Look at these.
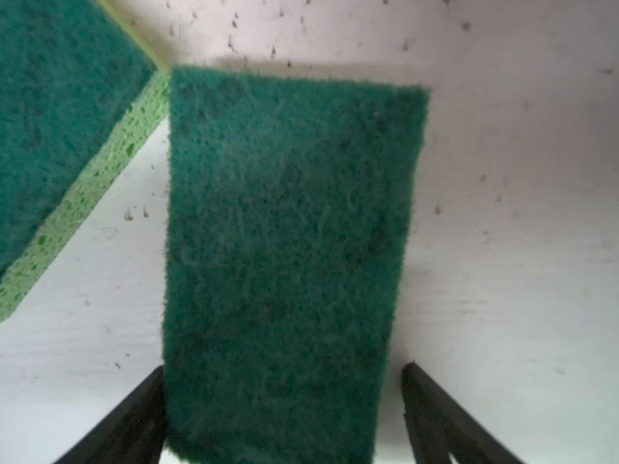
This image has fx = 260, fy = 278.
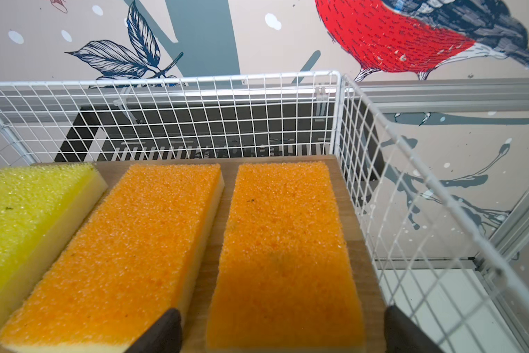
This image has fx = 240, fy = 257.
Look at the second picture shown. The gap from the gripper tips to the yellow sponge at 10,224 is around 17 centimetres.
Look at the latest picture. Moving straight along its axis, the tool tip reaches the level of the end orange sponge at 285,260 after 3 centimetres.
